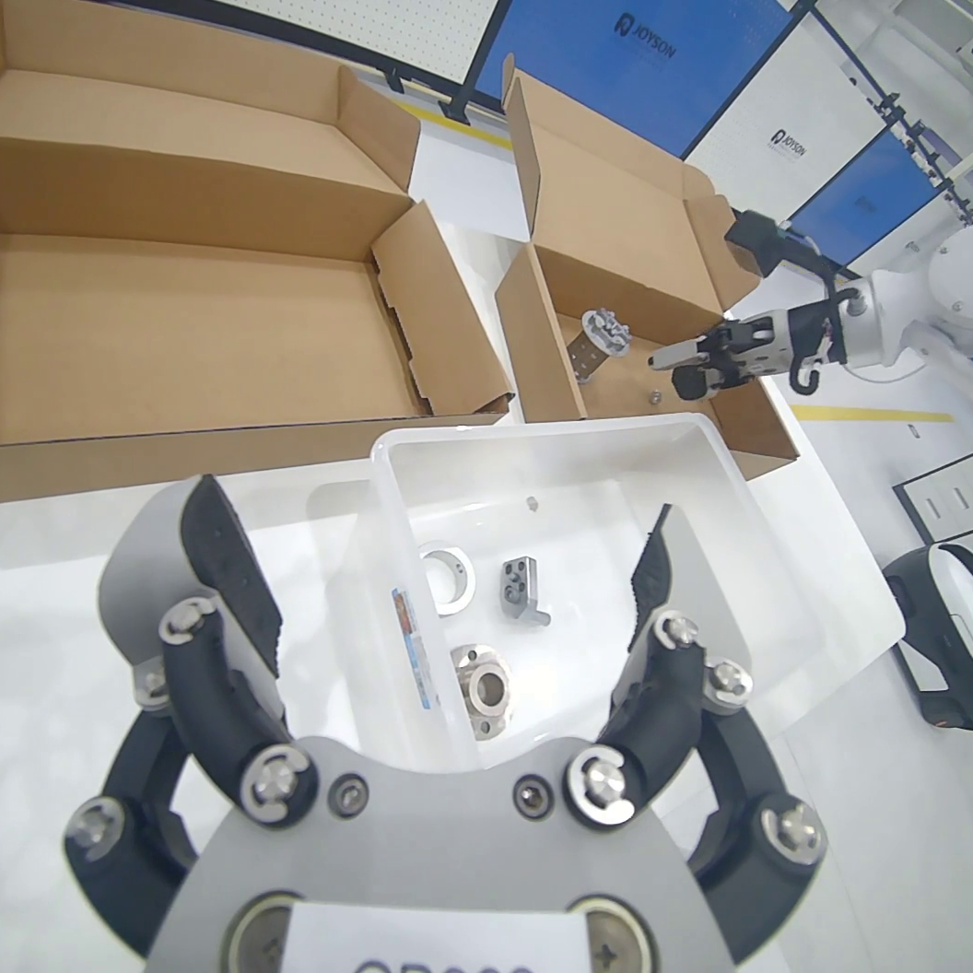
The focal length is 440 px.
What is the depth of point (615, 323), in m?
0.43
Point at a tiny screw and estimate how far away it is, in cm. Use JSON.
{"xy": [532, 502], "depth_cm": 36.7}
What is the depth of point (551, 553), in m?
0.36
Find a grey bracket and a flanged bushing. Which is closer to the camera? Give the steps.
Grey bracket: pixel (522, 590), depth ≈ 31.1 cm
Flanged bushing: pixel (483, 692), depth ≈ 27.5 cm
Compare the depths: 27.5 < 31.1
Closer: flanged bushing
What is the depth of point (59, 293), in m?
0.28
